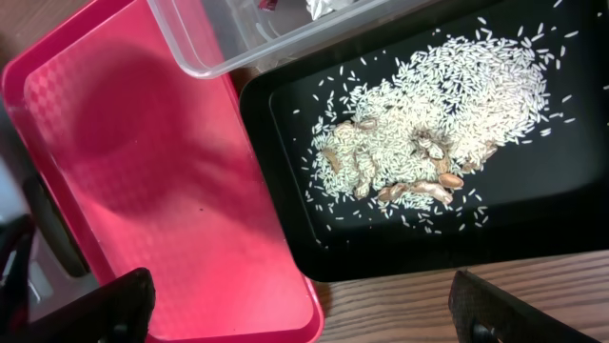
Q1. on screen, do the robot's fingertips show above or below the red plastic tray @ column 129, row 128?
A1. Below.

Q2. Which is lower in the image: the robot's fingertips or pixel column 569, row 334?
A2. Pixel column 569, row 334.

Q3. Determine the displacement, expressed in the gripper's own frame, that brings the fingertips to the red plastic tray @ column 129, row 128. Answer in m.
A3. 0.192 m left / 0.027 m down / 0.255 m forward.

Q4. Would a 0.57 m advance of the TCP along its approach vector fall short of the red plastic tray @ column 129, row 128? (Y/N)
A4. N.

